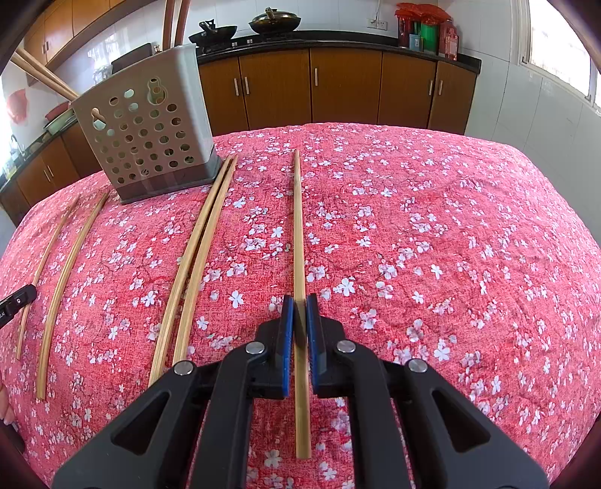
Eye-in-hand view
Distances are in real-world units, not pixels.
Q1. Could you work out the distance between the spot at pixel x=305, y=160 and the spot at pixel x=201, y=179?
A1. 11.0 cm

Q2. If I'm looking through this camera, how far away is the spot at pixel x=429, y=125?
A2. 123.4 cm

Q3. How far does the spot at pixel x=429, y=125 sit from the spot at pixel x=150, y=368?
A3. 172.5 cm

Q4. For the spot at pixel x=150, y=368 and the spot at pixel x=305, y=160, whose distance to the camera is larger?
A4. The spot at pixel x=305, y=160

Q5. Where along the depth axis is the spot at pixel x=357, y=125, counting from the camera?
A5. 30.0 cm

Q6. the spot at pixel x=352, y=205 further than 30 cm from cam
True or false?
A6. False

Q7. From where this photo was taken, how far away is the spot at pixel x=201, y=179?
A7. 21.4 cm

